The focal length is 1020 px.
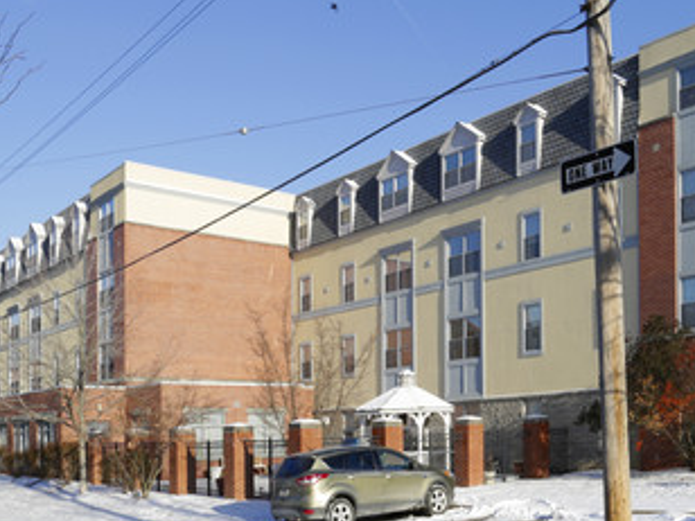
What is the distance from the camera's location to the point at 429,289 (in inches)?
1663

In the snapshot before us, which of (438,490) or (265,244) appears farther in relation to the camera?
(265,244)

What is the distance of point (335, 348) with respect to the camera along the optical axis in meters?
48.2

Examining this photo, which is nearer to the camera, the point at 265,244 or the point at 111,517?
the point at 111,517

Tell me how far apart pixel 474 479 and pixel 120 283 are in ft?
87.4

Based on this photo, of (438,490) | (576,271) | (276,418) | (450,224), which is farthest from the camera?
(276,418)

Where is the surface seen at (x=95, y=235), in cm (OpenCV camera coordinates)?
(-1244, -128, 5317)

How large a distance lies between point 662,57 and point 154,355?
2800cm

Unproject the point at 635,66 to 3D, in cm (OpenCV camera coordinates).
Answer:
(967, -655, 3316)

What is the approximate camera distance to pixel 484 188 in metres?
39.3

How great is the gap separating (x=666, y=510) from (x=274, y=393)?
33855mm

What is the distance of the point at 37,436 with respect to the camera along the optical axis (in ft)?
169

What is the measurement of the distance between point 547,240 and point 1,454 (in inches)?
1172

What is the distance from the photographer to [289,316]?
52.6 m

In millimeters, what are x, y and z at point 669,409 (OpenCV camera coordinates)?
(8638, 4036, 26609)

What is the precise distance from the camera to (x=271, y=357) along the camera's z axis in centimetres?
5081

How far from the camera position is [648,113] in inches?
1236

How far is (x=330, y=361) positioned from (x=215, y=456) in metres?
6.80

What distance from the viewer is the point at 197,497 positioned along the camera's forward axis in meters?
30.1

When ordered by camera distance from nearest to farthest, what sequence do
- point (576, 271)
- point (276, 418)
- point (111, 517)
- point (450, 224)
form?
point (111, 517) → point (576, 271) → point (450, 224) → point (276, 418)

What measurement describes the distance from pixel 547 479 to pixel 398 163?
67.3 feet

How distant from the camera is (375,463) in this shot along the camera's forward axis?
20.9m

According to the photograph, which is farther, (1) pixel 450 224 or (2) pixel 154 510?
(1) pixel 450 224
